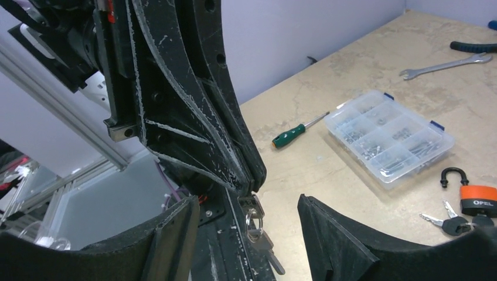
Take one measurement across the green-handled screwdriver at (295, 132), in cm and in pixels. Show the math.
True size ≈ 16.0 cm
Endpoints: (273, 145), (329, 113)
Apparent size = √((329 - 273)² + (145 - 113)²) = 64 px
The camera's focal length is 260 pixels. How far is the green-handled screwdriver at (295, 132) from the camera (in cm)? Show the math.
Depth = focal length × true size / apparent size = 260 × 16.0 / 64 = 65.0 cm
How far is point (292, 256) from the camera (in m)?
0.431
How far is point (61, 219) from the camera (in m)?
0.756
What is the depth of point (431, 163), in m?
0.441
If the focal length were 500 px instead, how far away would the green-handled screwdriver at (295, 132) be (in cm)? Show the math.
Depth = focal length × true size / apparent size = 500 × 16.0 / 64 = 125.0 cm
